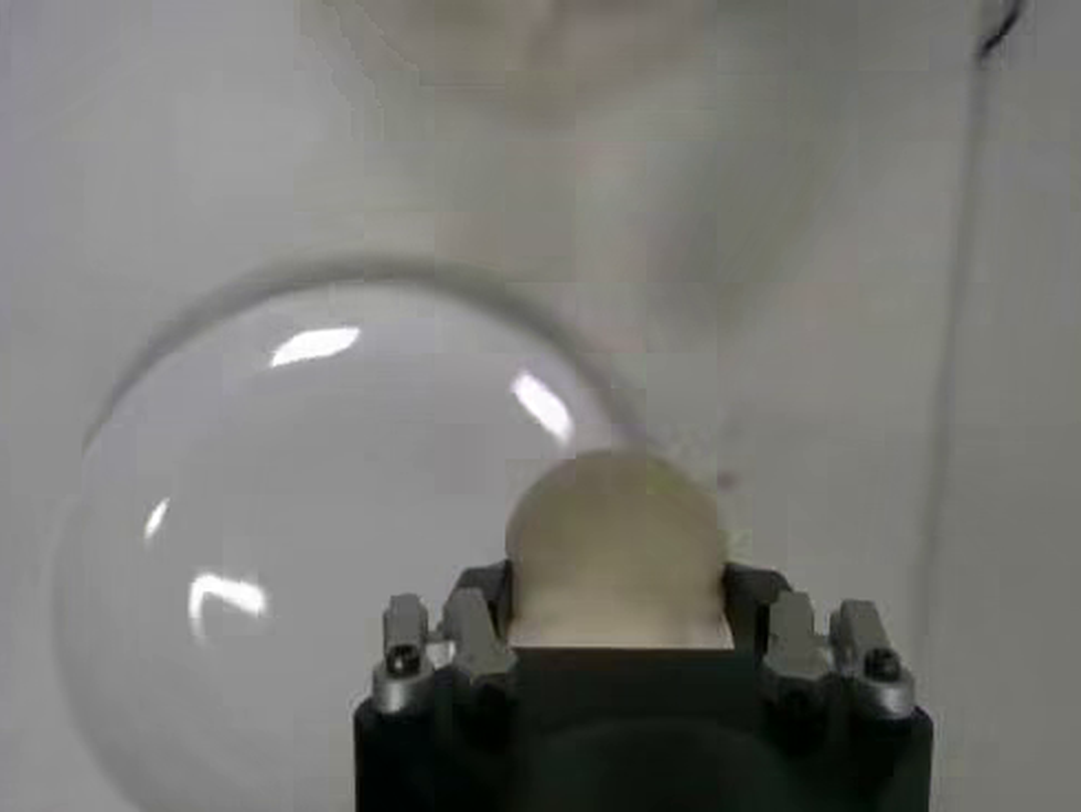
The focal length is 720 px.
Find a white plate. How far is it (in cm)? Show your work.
Location: (318, 455)
Opposite edges: (104, 769), (464, 302)
Size in the image = √((464 − 104)² + (769 − 302)²) = 590 px
Physical size ≈ 29.6 cm
Distance = focal length × physical size ÷ size in the image = 720 × 29.6 ÷ 590 = 36.1 cm
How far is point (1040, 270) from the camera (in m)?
0.44
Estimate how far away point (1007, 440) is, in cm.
44.5
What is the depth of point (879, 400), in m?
0.47
